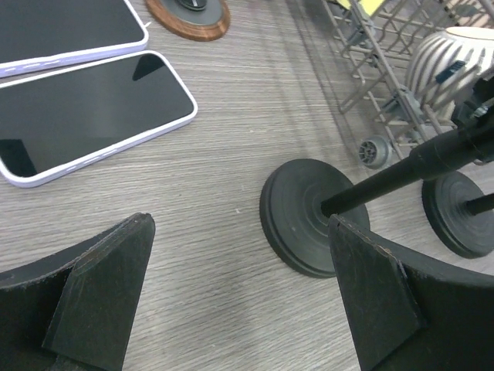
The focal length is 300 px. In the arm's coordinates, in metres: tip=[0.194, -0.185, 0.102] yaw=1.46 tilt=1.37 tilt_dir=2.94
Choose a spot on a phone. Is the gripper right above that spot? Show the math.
Phone: pixel (65, 119)
Going straight down, the gripper lands at: (194, 263)
Gap right in the image ≈ -0.105 m
Gap up in the image ≈ 0.091 m
Image right, in the arm's axes = (cos(yaw), sin(yaw)) = (cos(1.46), sin(1.46)) = (0.111, 0.994)
Image up, in the arm's axes = (-sin(yaw), cos(yaw)) = (-0.994, 0.111)
Move = gap right × image right + gap up × image up = -0.105 × (0.111, 0.994) + 0.091 × (-0.994, 0.111) = (-0.102, -0.094) m
Goal = tip + move = (0.194, -0.185) + (-0.102, -0.094) = (0.092, -0.279) m
Length of the move = √((-0.102)² + (-0.094)²) = 0.139 m
Lined up (within 0.02 m)? 0.139 ≥ 0.02, so no
